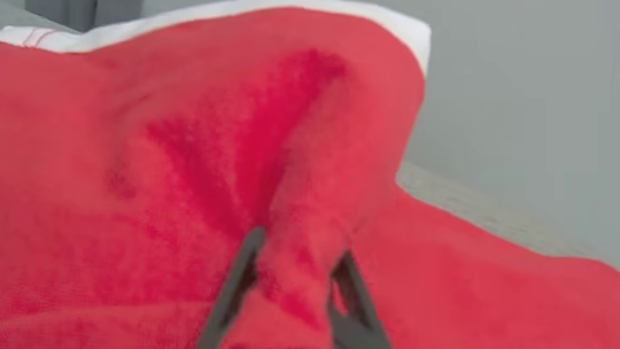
distant one of pixel (543, 72), pixel (610, 250): Pixel (610, 250).
depth reading for pixel (581, 148): 22 inches.
pixel (576, 215) z distance from camera: 25 inches.
